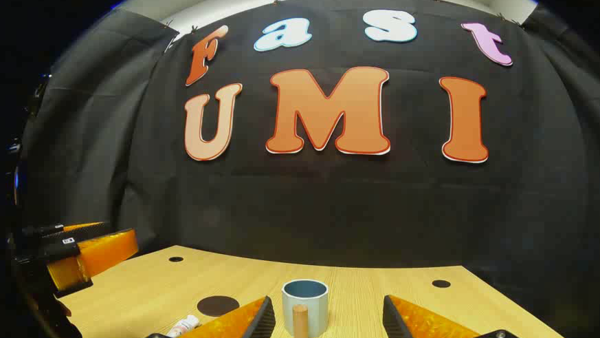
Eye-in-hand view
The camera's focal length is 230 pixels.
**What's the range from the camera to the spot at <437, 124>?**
21.7 inches

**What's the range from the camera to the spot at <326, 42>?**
27.6 inches

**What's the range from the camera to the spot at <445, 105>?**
21.4 inches

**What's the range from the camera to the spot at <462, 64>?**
20.7 inches

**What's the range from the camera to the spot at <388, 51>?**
24.3 inches

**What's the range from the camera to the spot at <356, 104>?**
24.9 inches

